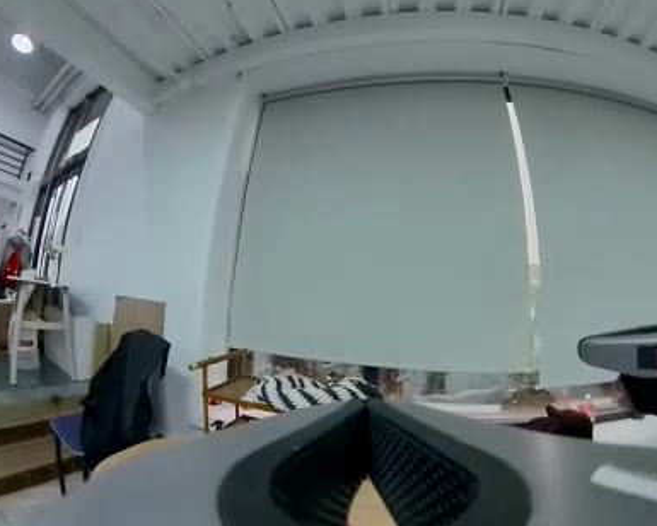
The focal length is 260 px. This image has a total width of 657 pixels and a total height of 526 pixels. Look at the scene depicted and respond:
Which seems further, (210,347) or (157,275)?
(157,275)

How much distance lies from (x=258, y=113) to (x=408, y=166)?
3.952 feet

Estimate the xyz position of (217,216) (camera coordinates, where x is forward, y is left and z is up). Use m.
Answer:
(1.491, 0.662, 0.280)

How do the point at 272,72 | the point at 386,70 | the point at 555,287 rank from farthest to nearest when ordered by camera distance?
the point at 272,72 > the point at 386,70 > the point at 555,287

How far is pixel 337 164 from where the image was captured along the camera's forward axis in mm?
1493

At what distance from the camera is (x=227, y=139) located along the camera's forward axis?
61.51 inches

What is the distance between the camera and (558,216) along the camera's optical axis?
3.415ft

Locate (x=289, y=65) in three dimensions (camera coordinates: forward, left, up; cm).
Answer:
(157.7, 31.0, 138.5)

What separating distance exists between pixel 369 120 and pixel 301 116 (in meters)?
0.486

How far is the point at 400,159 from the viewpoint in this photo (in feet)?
4.513

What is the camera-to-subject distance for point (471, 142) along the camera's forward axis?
4.137 feet

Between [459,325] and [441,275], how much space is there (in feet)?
0.874

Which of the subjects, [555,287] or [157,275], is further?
[157,275]

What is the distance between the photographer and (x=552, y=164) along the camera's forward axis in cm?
108.9

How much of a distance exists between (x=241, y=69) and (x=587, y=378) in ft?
9.667

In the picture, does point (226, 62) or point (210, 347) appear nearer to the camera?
point (210, 347)

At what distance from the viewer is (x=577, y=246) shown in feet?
3.221

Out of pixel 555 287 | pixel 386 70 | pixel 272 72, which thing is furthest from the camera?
pixel 272 72

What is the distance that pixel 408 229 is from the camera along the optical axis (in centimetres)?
129.2

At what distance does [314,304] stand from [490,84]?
1.789 meters

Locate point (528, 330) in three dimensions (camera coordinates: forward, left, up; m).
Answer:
(1.010, -0.976, -0.332)

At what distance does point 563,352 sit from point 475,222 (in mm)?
827

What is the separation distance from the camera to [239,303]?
5.047 ft
